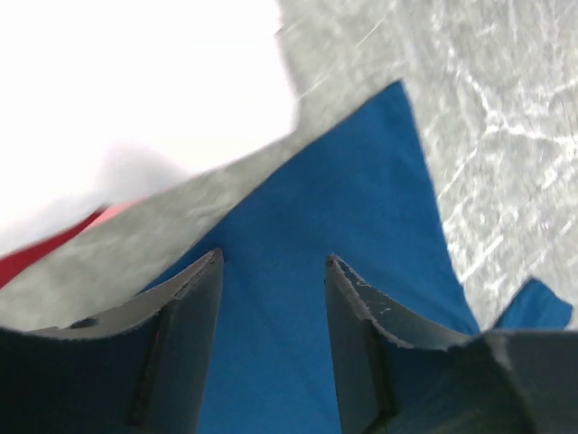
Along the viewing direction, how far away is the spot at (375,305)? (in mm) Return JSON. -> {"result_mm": 91}
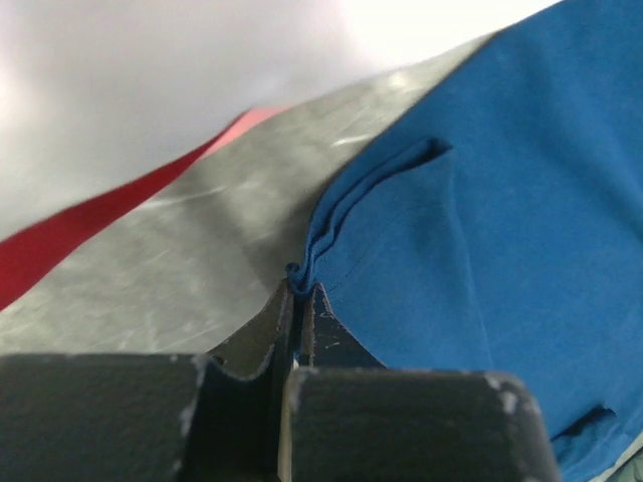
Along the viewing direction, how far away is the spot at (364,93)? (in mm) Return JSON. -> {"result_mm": 157}
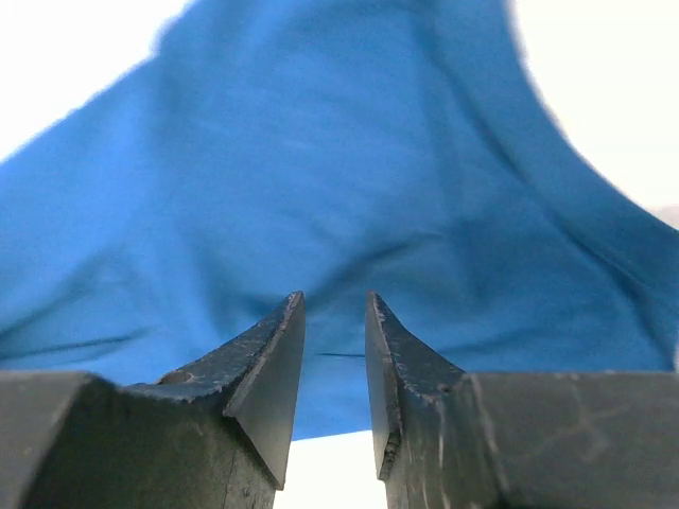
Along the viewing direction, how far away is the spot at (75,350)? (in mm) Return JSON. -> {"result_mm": 276}
